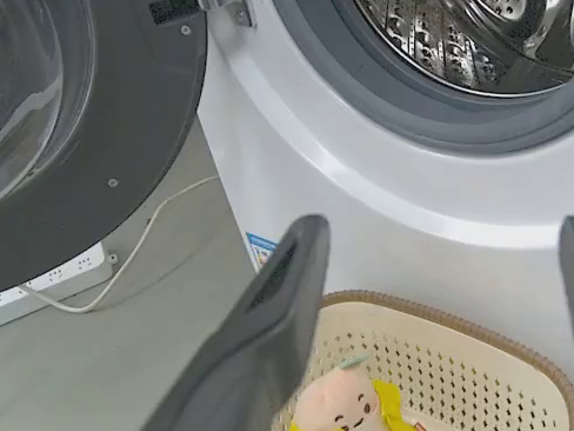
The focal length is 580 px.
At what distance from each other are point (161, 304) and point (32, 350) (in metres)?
0.181

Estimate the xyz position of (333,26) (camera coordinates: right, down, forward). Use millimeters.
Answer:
(41, -169, 515)

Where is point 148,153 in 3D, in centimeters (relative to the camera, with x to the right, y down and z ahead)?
(-12.1, -5.7, 56.4)

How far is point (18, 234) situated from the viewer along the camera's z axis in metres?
0.563

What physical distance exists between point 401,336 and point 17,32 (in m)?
0.416

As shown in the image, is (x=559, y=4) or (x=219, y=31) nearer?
(x=219, y=31)

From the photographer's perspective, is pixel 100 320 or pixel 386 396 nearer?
pixel 386 396

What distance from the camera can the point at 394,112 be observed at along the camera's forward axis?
1.617 feet

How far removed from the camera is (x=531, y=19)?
0.716m

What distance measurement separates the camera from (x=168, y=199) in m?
1.172

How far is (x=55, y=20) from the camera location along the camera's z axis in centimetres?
47.9

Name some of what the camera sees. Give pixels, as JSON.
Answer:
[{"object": "white power strip", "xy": [19, 305]}]

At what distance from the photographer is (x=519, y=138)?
408 mm

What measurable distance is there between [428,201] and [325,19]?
0.187 meters

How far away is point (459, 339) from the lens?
527 mm

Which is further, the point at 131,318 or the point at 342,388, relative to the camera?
the point at 131,318

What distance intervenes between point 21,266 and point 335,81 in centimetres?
32.4

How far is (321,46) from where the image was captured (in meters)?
0.507
